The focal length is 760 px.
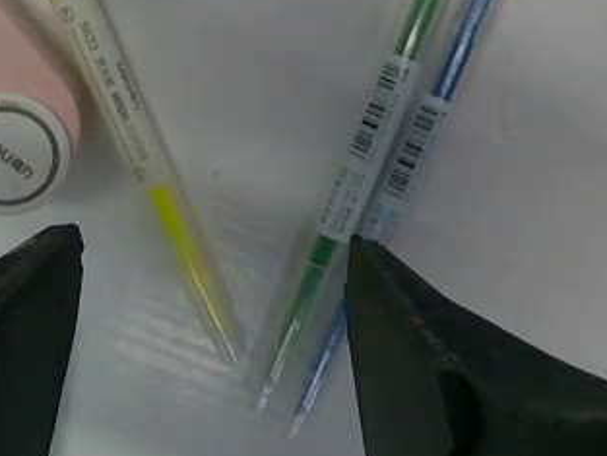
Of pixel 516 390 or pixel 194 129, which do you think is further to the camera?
pixel 194 129

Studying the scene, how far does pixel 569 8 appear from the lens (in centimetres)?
19.7

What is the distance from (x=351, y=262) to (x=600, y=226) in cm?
10.8

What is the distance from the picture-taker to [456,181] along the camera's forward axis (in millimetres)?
205

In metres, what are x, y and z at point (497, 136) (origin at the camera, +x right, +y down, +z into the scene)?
(0.051, -0.024, 0.204)

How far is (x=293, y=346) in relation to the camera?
20.9cm

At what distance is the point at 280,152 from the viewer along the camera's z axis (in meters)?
0.19

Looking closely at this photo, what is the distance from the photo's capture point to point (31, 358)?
0.384 ft

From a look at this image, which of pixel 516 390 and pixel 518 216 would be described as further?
pixel 518 216

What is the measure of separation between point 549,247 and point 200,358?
10.1 cm

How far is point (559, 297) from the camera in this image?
22.4 centimetres

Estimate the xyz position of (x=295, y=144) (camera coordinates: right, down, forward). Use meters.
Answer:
(-0.002, -0.021, 0.191)

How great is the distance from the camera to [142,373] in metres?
0.20

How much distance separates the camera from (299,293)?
204mm

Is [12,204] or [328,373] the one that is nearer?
[12,204]

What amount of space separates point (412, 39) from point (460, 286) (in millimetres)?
70

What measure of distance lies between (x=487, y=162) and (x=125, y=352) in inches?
4.23
